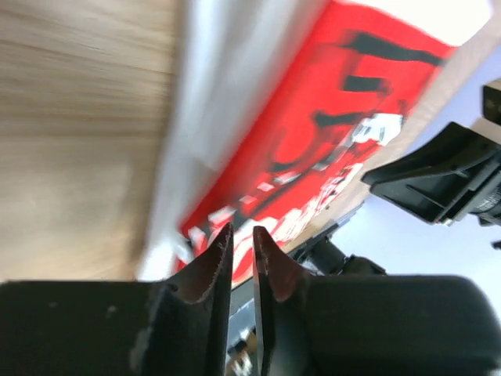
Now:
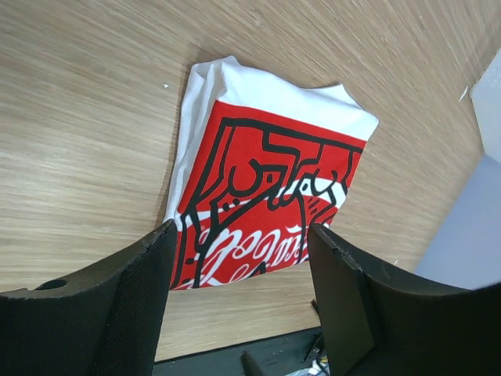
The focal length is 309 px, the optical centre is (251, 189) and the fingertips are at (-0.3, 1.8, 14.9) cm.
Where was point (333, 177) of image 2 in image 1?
[398, 109]
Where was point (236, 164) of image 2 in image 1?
[289, 126]
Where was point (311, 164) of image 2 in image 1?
[384, 97]
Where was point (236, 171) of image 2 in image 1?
[287, 137]
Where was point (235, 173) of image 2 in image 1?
[283, 140]
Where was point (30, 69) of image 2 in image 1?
out of view
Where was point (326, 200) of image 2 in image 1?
[374, 139]
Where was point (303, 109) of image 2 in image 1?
out of view
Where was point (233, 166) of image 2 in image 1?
[282, 130]
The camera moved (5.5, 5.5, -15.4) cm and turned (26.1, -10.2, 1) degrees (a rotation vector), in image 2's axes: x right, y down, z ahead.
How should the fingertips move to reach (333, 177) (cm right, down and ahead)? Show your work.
Same point in image 1: (398, 109)
Lens distortion: small
Corrected for the turn = (398, 109) rotated by (-26.1, 10.2, -1) degrees = (470, 249)
Shift in x = 470 − 333 = 137 px
Pixels from centre = 470 − 251 = 219 px
Depth = (focal length × move right − pixels from centre × move ahead) ÷ shift = (309 × 5.5 − 219 × (-15.4)) ÷ 137 = (1699.5 − (-3372.6)) ÷ 137 = 5072.1 ÷ 137 = 37.0 cm
Right of the camera = (x − centre x) × depth ÷ focal length = (333 − 251) × 37.0 ÷ 309 = 9.8 cm
Down from the camera = (y − centre y) × depth ÷ focal length = (177 − 189) × 37.0 ÷ 309 = -1.4 cm
From the fingertips = (right, down, depth) − fingertips = (9.8, -1.4, 37.0) − (-0.3, 1.8, 14.9) = (10.1, -3.2, 22.1) cm
Is that point where the fingertips would close? no
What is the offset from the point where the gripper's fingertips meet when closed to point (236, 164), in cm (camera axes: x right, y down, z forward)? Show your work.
Same point in image 1: (289, 126)
Lens distortion: small
Corrected for the turn = (289, 126) rotated by (-26.1, 10.2, -1) degrees = (349, 269)
Shift in x = 349 − 236 = 113 px
Pixels from centre = 349 − 251 = 98 px
Depth = (focal length × move right − pixels from centre × move ahead) ÷ shift = (309 × 5.5 − 98 × (-15.4)) ÷ 113 = (1699.5 − (-1509.2)) ÷ 113 = 3208.7 ÷ 113 = 28.4 cm
Right of the camera = (x − centre x) × depth ÷ focal length = (236 − 251) × 28.4 ÷ 309 = -1.4 cm
Down from the camera = (y − centre y) × depth ÷ focal length = (164 − 189) × 28.4 ÷ 309 = -2.3 cm
From the fingertips = (right, down, depth) − fingertips = (-1.4, -2.3, 28.4) − (-0.3, 1.8, 14.9) = (-1.1, -4.1, 13.5) cm
Is that point where the fingertips would close? no
